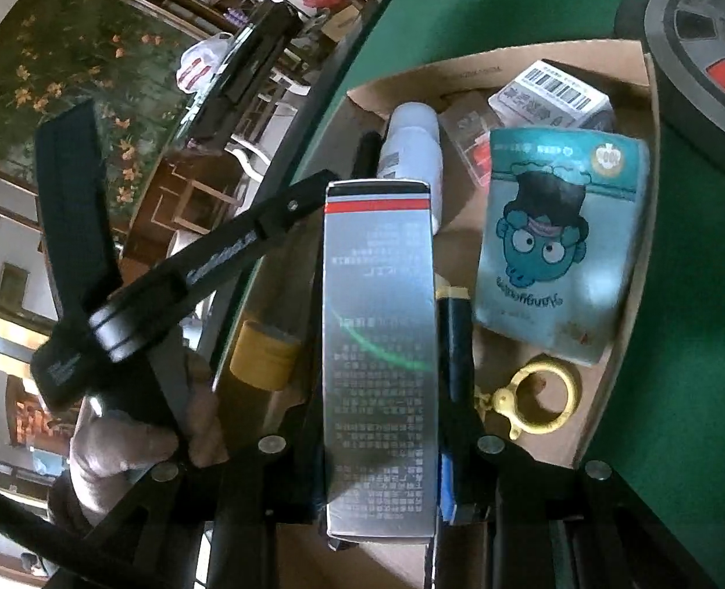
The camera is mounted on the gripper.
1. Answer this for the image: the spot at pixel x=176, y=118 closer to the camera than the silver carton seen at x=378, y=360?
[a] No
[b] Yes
a
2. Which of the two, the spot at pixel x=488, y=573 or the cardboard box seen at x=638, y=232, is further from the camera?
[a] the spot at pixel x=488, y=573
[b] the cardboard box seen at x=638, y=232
b
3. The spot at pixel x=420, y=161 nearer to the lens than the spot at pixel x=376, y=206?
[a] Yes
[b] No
b
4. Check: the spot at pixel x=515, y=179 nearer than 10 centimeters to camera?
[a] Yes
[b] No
a
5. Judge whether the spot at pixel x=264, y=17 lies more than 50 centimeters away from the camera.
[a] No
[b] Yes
b
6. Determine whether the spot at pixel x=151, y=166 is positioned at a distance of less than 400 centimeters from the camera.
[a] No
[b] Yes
b
